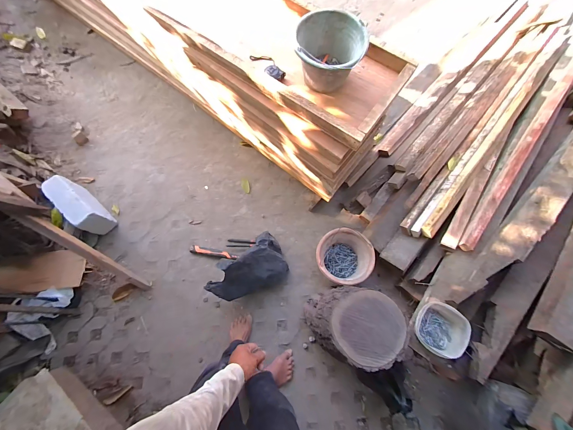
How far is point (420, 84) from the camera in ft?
4.901

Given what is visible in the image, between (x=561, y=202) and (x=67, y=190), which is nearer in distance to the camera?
(x=561, y=202)

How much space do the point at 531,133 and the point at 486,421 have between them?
1250mm

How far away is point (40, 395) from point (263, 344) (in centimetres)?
85.0

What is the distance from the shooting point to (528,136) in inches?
46.37

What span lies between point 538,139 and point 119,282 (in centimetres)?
207.3

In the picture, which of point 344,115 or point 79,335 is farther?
point 79,335

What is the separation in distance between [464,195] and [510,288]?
41.0cm

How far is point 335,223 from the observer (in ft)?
4.650

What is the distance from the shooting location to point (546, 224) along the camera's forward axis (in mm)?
1001

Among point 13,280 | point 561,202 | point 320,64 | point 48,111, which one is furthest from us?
point 48,111

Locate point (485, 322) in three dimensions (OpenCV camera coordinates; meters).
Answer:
(0.843, 0.456, 1.067)

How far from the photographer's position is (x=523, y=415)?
2.908 ft

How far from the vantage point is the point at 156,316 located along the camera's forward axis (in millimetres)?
1198

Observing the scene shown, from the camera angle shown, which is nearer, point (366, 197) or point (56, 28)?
point (366, 197)

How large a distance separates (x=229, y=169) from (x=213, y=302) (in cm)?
70.7

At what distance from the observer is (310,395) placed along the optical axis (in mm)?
1126

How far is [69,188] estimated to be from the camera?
1154mm

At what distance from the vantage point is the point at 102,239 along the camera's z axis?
4.163ft

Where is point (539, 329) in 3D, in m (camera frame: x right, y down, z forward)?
(0.860, 0.390, 0.857)

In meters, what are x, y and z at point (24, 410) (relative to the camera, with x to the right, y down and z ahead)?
(-0.958, 0.714, 0.922)

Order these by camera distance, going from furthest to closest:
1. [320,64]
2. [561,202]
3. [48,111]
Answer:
[48,111] → [561,202] → [320,64]

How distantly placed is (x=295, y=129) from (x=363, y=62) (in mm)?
374
